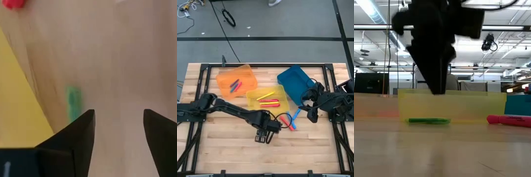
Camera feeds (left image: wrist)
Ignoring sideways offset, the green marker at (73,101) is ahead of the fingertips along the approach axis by 5.4 cm.
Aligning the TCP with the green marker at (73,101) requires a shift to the left.
